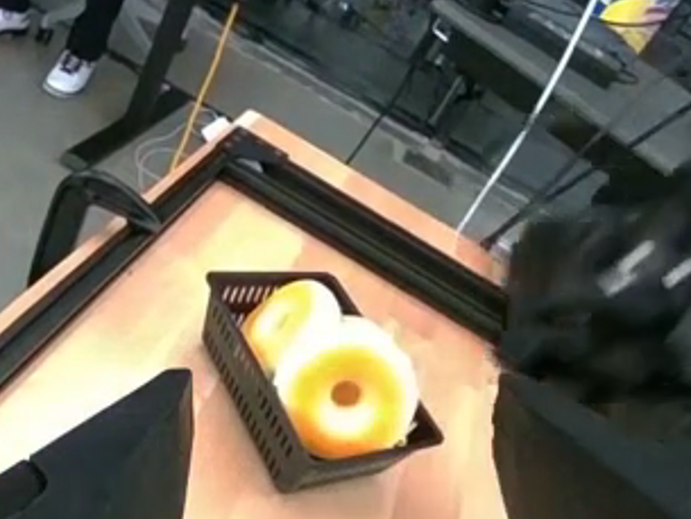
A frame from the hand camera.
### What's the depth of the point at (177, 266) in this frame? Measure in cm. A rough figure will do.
56

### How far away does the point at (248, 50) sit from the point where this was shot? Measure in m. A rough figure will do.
3.45

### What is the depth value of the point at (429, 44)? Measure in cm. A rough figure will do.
117

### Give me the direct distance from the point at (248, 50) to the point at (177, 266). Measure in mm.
3072

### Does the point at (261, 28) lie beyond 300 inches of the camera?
no

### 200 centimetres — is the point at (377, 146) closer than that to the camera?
no

